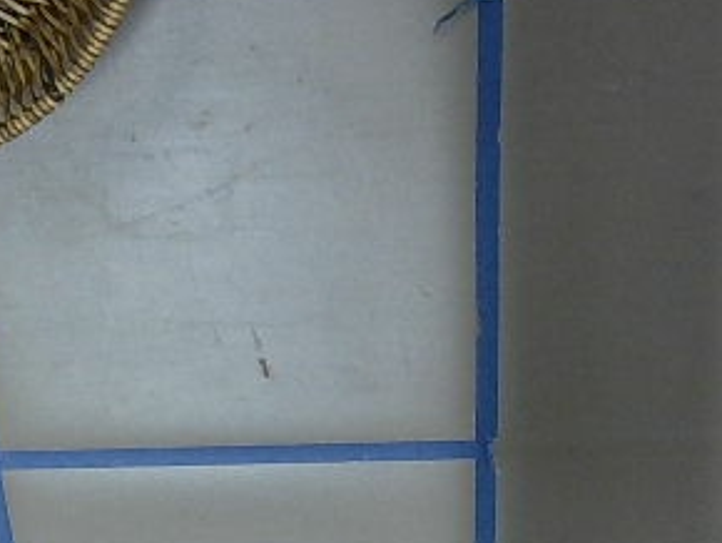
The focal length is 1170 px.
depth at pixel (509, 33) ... 476 mm
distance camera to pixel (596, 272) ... 511 mm
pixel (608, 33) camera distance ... 475 mm
